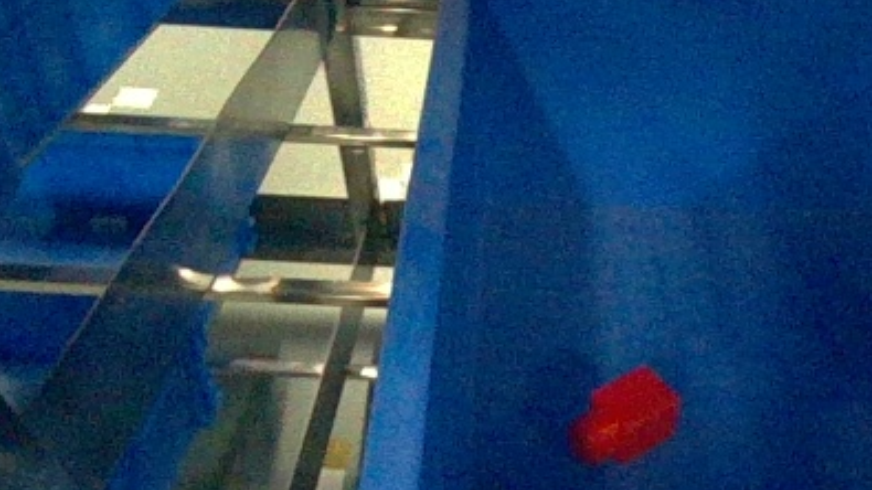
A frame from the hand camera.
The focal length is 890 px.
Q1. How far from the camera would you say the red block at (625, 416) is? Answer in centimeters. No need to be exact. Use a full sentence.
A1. The distance between the lens and the red block at (625, 416) is 46 centimeters.

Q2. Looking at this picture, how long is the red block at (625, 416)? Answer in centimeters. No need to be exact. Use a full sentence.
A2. Physically, the red block at (625, 416) is about 6 centimeters in length.

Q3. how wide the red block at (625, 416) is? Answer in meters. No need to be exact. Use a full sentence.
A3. To grasp the red block at (625, 416), the gripper must open about 0.04 meters.

